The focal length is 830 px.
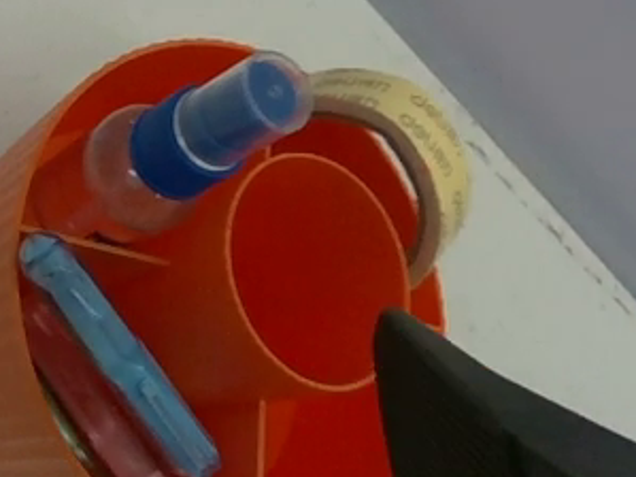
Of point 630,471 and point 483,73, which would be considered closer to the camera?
point 630,471

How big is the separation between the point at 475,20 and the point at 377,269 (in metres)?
0.278

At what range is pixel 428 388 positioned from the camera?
0.402 ft

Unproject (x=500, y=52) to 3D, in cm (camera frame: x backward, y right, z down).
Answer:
(-48.4, 10.1, -10.5)

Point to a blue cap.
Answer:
(179, 141)

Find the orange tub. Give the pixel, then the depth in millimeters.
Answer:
(15,454), 205 millimeters

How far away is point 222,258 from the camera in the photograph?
0.636ft

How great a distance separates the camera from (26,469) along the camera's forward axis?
0.205m

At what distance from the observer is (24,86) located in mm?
301

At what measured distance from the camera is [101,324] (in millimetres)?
188

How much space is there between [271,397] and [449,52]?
32.5 centimetres

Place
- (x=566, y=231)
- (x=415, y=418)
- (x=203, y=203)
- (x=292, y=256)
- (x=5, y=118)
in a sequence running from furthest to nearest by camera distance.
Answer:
(x=566, y=231), (x=5, y=118), (x=292, y=256), (x=203, y=203), (x=415, y=418)

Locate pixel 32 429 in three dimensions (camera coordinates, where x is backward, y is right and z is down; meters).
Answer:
(-0.187, -0.066, 0.045)

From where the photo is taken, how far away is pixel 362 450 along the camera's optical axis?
27.0 cm

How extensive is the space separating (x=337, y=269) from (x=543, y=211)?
11.78 inches

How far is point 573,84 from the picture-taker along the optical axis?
0.485 metres

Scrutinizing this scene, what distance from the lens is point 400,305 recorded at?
0.759ft

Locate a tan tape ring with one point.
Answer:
(426, 156)

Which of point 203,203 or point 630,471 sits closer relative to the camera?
point 630,471
